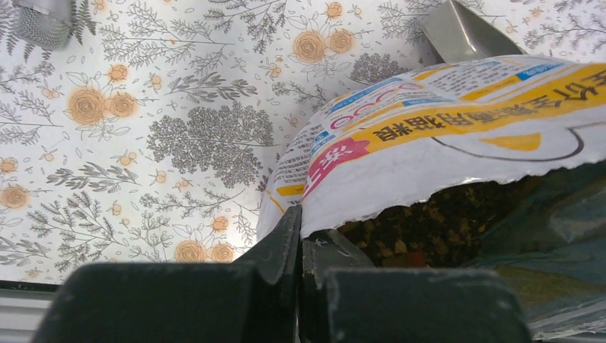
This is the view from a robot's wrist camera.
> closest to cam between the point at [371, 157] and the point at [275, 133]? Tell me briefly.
The point at [371, 157] is the nearer one.
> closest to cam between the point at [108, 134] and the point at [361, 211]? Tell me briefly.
The point at [361, 211] is the nearer one.
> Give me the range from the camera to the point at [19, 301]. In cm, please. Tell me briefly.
Maybe 38.0 centimetres.
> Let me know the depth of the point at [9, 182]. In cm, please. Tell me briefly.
It's about 36.9 centimetres away.
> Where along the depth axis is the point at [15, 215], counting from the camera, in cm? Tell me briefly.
37.3 centimetres from the camera.
